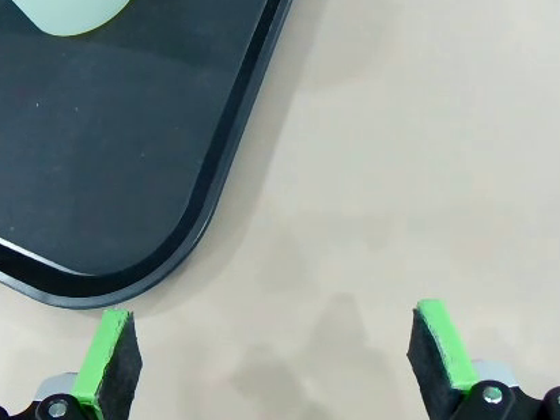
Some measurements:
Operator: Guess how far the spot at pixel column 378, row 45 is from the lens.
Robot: 21.8 cm
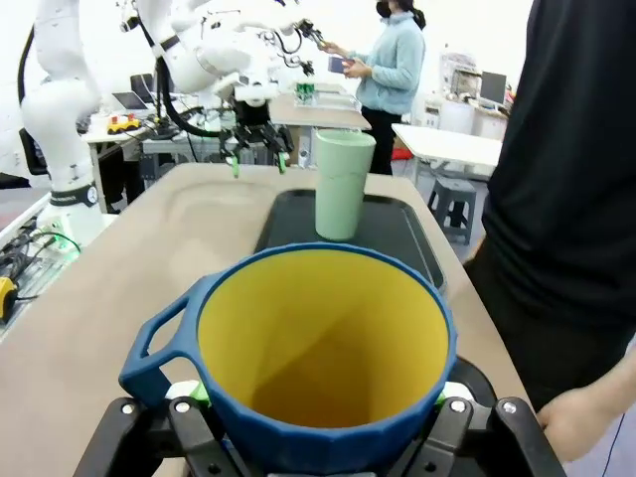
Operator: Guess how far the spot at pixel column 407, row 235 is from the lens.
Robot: 60.4 cm
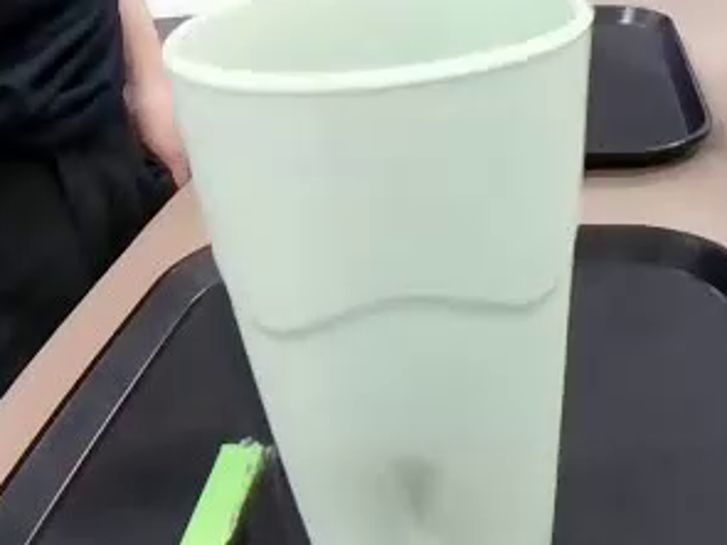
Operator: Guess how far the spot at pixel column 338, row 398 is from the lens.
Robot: 18.1 cm
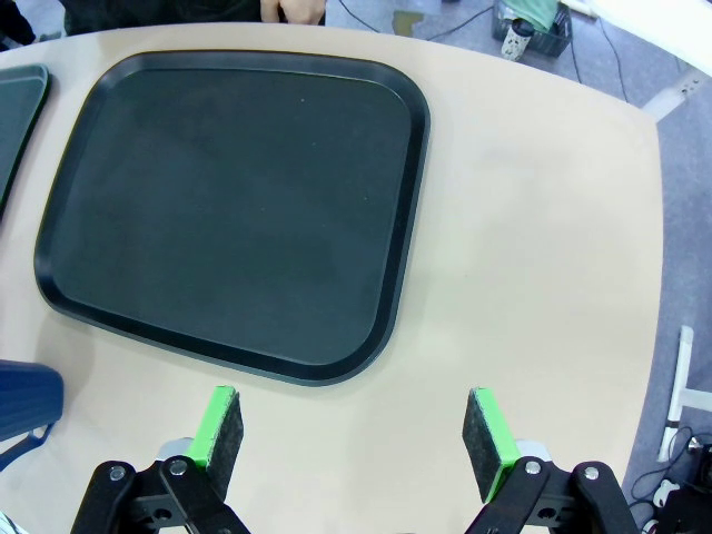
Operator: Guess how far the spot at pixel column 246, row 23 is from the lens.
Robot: 34.3 cm
